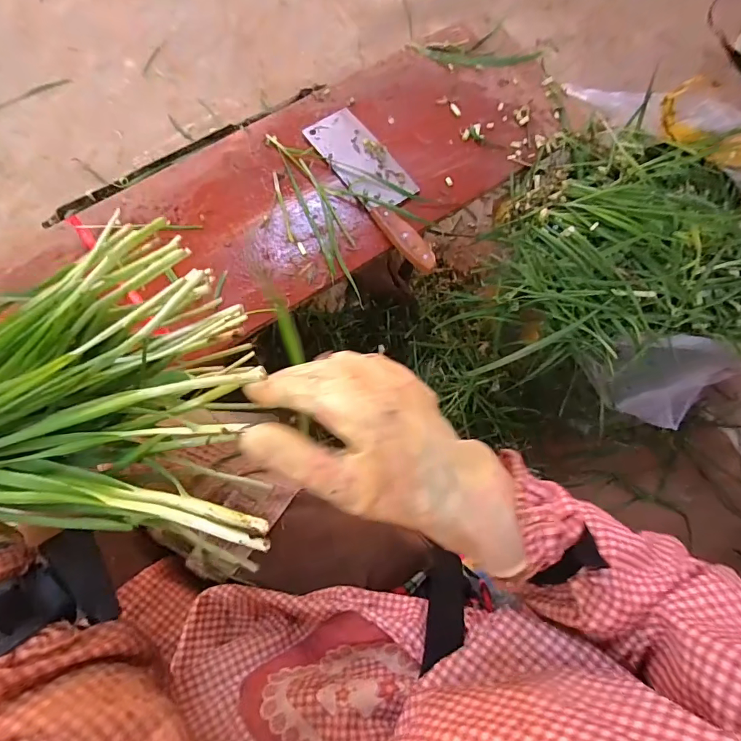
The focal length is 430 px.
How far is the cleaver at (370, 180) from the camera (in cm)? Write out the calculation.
Edges: (317, 121), (436, 264)
Real span ≈ 25.8 cm
Span in pixels = √((436 - 317)² + (264 - 121)²) = 186 px
Depth = focal length · real span / span in pixels = 430 · 25.8 / 186 = 59.6 cm
